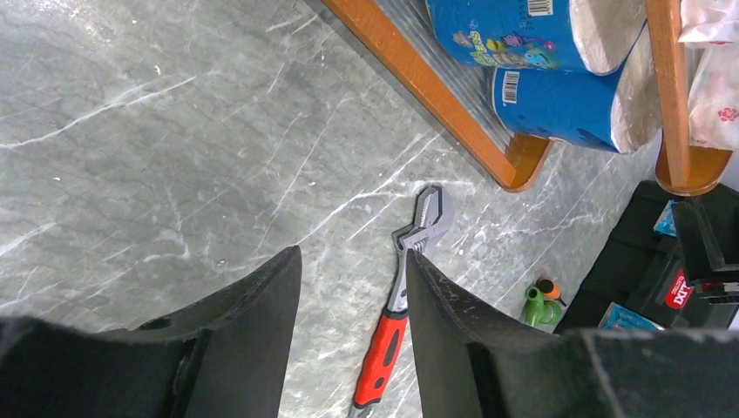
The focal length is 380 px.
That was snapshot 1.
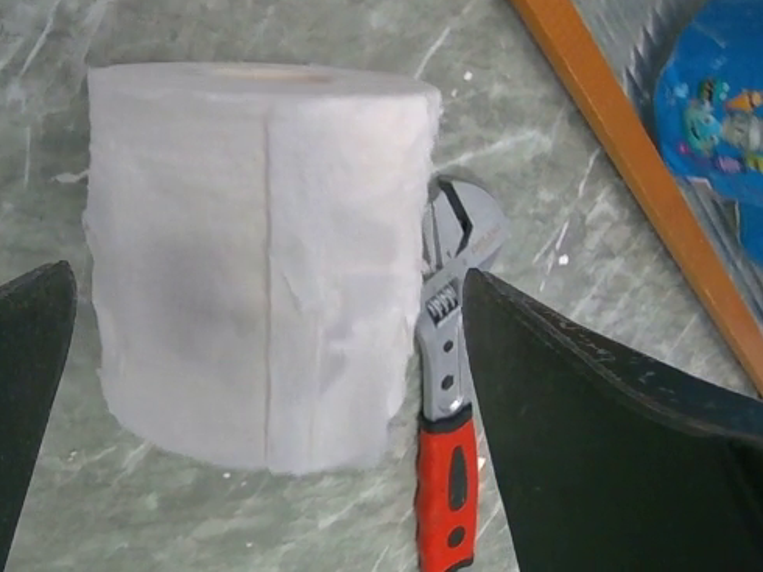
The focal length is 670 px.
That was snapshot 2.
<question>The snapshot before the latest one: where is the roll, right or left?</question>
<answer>Right.</answer>
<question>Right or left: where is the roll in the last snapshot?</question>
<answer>Left.</answer>
